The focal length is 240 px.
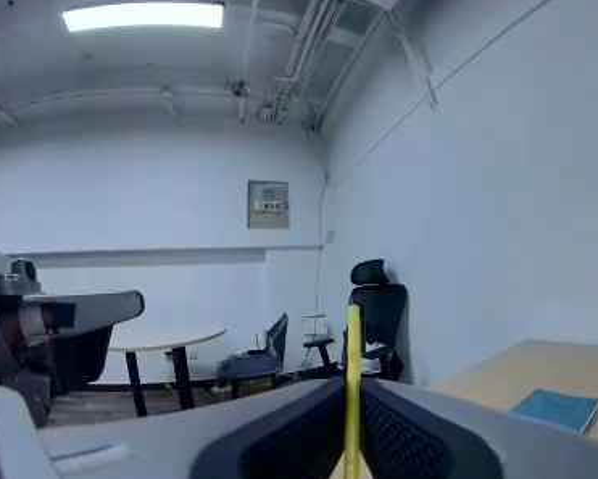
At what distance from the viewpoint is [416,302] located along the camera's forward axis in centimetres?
133.2

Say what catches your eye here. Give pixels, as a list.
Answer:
- knife (353, 395)

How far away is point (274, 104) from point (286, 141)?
44.6 centimetres

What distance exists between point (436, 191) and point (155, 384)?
9.936ft

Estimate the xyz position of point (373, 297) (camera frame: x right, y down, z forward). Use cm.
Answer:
(52.7, 42.0, 165.5)

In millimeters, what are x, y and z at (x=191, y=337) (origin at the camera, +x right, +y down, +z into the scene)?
(-681, 583, 1411)

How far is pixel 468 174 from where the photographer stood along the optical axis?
0.969 meters

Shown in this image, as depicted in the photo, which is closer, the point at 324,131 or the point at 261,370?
the point at 261,370

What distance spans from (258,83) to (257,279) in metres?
2.057

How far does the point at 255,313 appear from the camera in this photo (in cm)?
255.2

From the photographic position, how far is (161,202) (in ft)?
8.011

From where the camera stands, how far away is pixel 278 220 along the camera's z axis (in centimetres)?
268.5

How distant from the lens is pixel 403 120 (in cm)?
144.3

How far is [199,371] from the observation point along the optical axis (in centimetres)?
231.8

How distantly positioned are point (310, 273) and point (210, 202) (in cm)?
130.3

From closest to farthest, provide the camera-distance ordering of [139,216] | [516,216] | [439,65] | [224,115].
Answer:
1. [516,216]
2. [439,65]
3. [139,216]
4. [224,115]

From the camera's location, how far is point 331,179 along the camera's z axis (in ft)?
8.892
